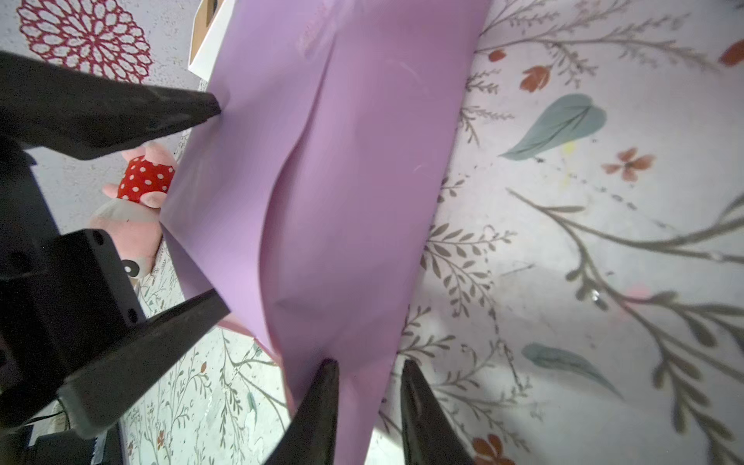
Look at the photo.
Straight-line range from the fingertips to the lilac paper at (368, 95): 3.5 in.
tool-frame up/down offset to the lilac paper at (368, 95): 3.4 in up.
